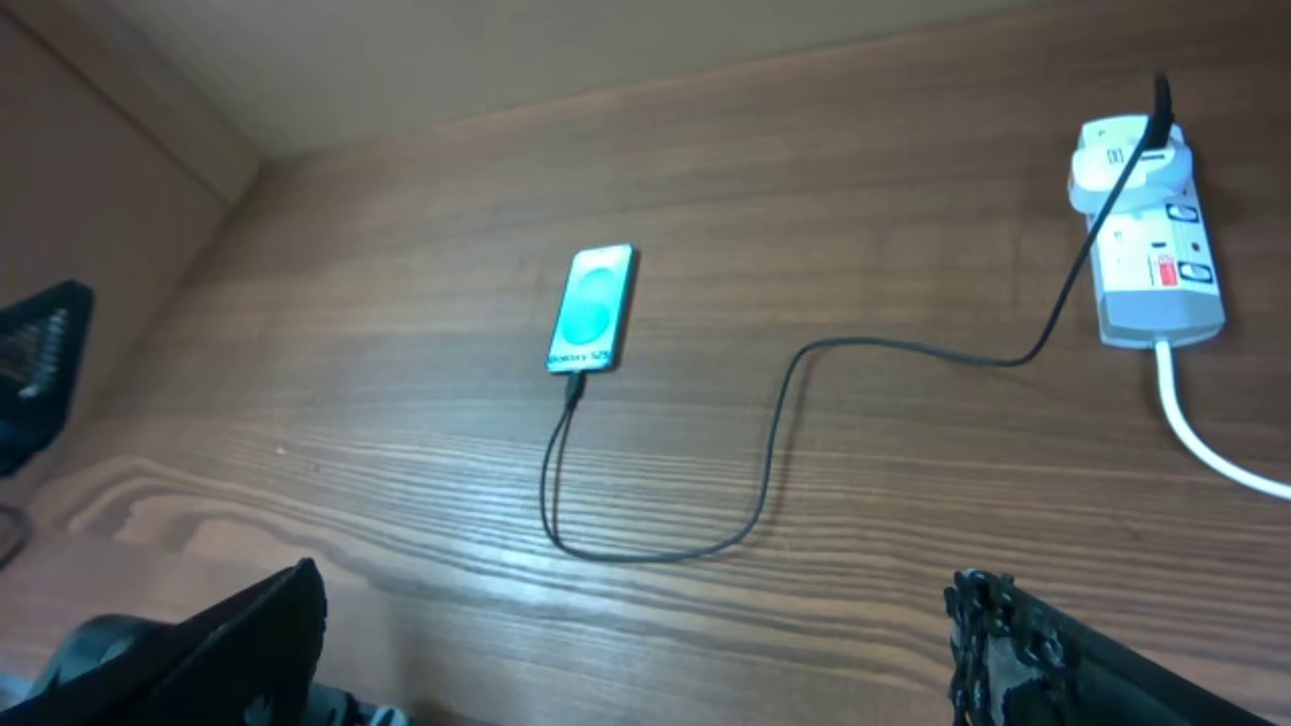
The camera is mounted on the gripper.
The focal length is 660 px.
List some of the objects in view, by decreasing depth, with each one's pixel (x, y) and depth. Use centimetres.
1. white plug adapter: [1106, 144], 47.3 cm
2. white power strip: [1154, 273], 44.3 cm

